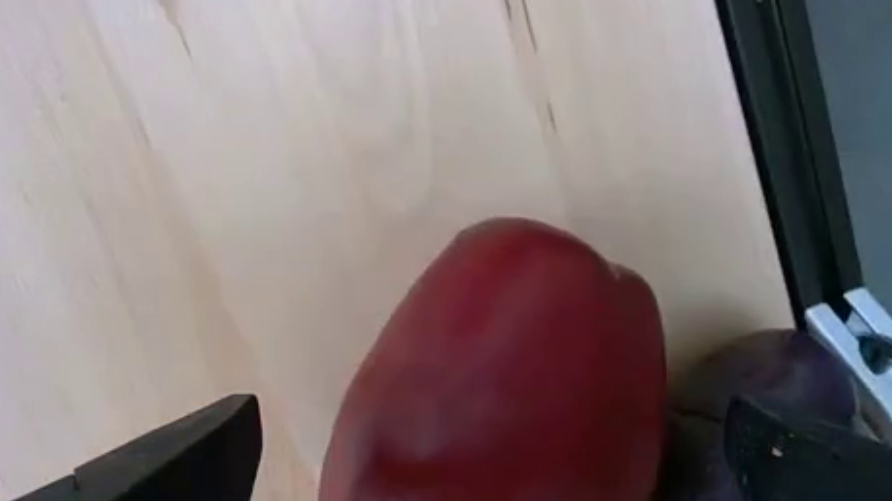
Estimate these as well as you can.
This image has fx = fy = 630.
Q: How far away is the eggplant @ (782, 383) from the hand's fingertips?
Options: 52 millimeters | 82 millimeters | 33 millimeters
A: 82 millimeters
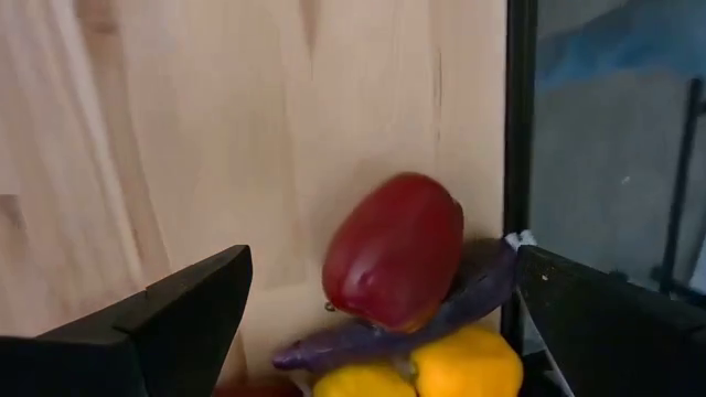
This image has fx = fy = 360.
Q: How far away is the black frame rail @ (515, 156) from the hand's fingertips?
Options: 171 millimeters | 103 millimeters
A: 171 millimeters
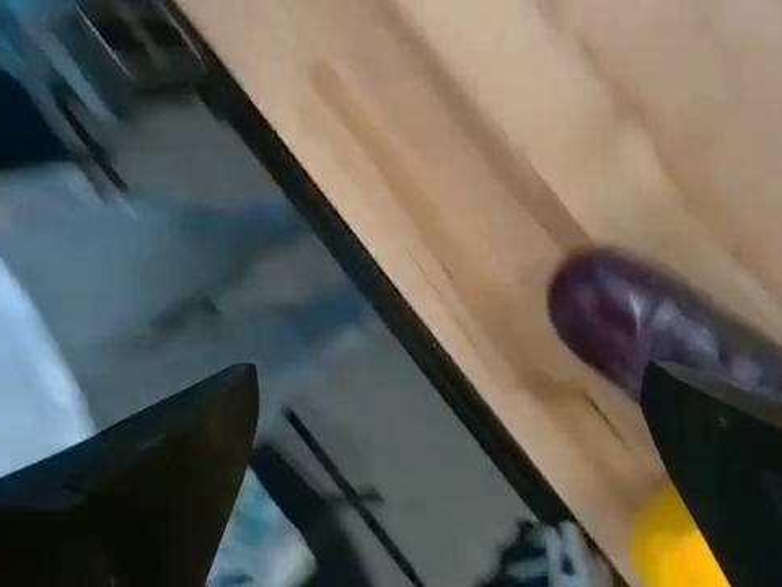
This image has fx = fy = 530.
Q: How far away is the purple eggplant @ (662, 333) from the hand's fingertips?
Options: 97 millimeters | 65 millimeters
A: 97 millimeters
